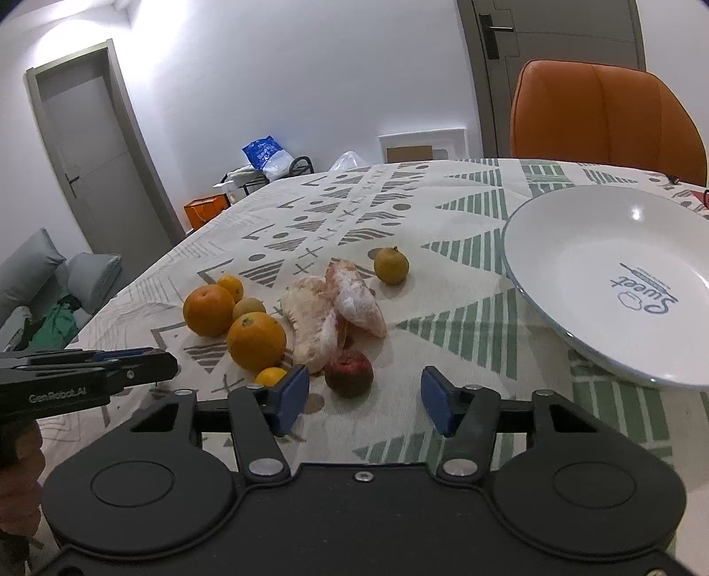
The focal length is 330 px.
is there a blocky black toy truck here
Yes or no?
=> No.
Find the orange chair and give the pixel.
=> (606, 115)
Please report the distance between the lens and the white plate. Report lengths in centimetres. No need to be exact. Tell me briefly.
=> Depth: 20 cm.
